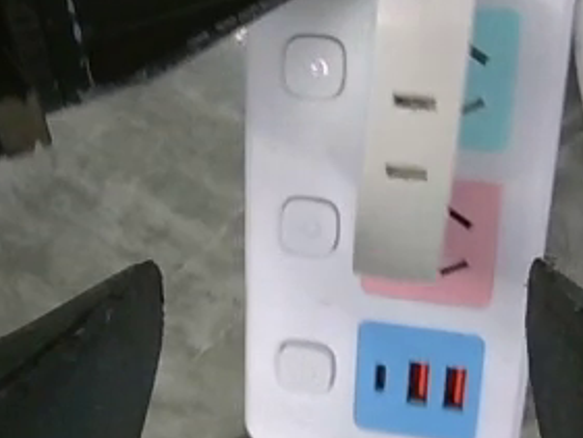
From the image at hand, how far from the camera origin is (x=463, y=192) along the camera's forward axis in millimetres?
198

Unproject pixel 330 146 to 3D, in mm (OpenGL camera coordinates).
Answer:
(10, 18, -204)

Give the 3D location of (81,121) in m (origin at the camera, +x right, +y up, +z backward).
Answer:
(-0.064, 0.030, -0.258)

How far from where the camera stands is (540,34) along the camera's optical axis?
7.09 inches

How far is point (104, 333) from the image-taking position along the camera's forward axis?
120 millimetres

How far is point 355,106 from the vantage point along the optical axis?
0.651 feet

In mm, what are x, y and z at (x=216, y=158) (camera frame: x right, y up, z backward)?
(-22, 18, -249)

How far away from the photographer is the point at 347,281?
21.5cm

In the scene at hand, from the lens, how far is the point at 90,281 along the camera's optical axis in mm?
279

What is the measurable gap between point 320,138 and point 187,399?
4.80 inches

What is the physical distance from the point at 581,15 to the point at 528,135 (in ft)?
0.12

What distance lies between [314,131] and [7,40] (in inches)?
3.81

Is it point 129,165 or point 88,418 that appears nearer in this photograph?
point 88,418

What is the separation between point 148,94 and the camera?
9.76 inches

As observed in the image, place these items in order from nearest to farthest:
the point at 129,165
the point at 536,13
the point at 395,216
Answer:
the point at 395,216 < the point at 536,13 < the point at 129,165

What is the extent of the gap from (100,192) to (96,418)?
15.6 centimetres

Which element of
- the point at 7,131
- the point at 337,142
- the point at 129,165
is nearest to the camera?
the point at 7,131

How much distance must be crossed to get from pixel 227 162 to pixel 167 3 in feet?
0.34

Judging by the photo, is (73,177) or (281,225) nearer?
(281,225)

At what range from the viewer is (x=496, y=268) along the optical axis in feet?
0.66

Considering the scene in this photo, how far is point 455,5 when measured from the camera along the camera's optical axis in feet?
0.43

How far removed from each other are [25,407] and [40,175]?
0.18 m

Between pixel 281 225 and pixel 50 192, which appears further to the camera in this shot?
pixel 50 192
